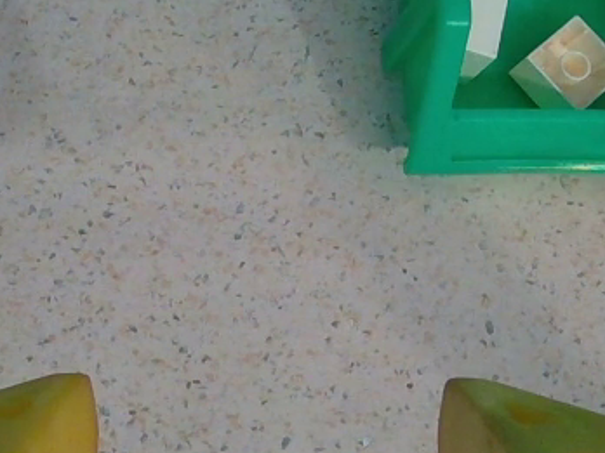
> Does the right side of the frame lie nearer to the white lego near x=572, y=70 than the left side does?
yes
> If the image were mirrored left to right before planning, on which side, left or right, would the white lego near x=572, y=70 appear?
left
